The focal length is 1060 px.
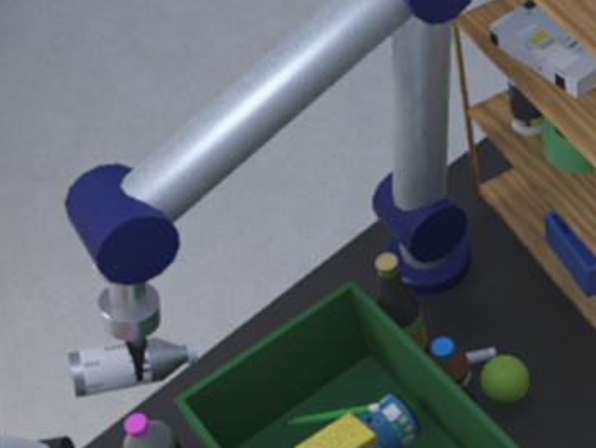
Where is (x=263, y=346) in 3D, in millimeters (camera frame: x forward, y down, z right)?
(1479, 170, -48)

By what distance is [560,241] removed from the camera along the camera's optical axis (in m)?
1.617

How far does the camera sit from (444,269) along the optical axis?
1670mm

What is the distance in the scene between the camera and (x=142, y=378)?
1.516m

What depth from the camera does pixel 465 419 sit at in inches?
54.15

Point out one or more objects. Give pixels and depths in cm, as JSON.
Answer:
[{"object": "bottle", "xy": [120, 366], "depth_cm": 151.0}]

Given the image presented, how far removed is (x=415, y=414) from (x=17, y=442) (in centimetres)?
55.0

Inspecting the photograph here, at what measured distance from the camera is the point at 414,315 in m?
1.504

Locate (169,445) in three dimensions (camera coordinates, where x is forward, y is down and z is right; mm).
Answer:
(1472, 306, -177)

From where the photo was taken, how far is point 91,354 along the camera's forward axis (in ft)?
4.965

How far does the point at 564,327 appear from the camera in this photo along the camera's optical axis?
1584 mm

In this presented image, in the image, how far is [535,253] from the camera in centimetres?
167.9
